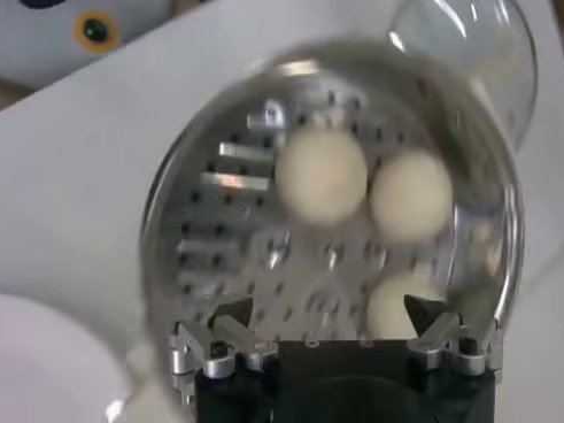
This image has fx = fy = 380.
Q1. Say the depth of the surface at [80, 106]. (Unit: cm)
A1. It's 39.1 centimeters away.

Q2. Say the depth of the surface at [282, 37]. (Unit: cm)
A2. It's 45.3 centimeters away.

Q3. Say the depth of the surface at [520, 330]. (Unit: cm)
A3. It's 55.6 centimeters away.

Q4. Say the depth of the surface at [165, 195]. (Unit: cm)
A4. It's 27.0 centimeters away.

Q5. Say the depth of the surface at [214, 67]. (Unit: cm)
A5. It's 43.0 centimeters away.

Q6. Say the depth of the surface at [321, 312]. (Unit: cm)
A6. It's 33.0 centimeters away.

